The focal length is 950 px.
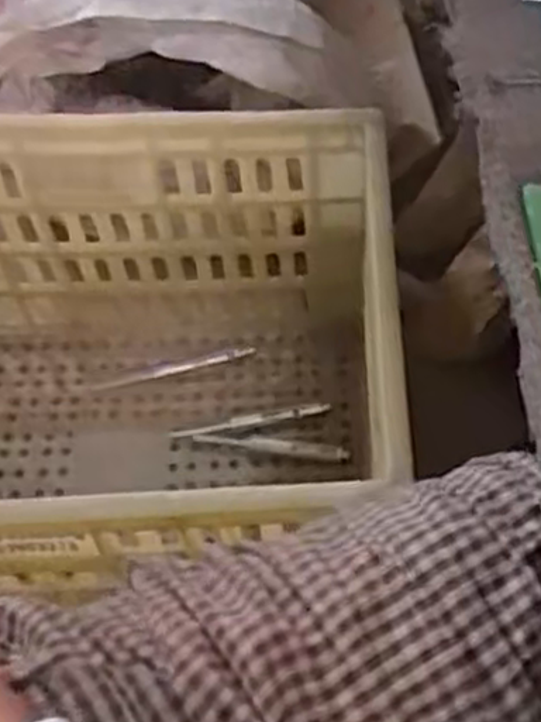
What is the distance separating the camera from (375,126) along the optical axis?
2.518 ft

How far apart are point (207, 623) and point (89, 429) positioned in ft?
1.899

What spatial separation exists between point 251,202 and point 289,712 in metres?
0.539

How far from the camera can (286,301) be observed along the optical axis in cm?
97.3

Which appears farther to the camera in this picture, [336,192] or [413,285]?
[413,285]

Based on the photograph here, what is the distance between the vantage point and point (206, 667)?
39.0cm

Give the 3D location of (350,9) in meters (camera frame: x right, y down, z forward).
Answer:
(0.092, -0.420, 1.096)

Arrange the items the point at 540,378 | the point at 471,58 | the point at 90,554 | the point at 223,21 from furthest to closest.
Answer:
the point at 223,21
the point at 90,554
the point at 471,58
the point at 540,378

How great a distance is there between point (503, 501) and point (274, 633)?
10.9 centimetres

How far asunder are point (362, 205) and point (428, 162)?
0.122 metres

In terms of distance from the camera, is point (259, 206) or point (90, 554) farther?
point (259, 206)

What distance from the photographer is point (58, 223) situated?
2.916 ft

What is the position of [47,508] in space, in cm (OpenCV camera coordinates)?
(-12.8, 8.3, 60.1)

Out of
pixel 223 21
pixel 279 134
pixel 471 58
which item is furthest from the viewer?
pixel 223 21

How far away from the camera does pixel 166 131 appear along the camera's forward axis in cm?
78.8

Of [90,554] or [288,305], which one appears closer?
[90,554]

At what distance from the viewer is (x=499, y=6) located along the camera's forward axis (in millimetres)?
410

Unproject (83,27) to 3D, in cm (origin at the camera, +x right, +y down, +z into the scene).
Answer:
(-17.9, -31.9, 90.8)

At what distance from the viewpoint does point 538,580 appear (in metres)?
0.390

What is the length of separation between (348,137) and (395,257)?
0.181 m

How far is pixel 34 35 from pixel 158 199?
9.33 inches

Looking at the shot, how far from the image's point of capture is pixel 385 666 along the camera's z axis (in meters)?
0.386

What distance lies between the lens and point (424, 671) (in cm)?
38.5
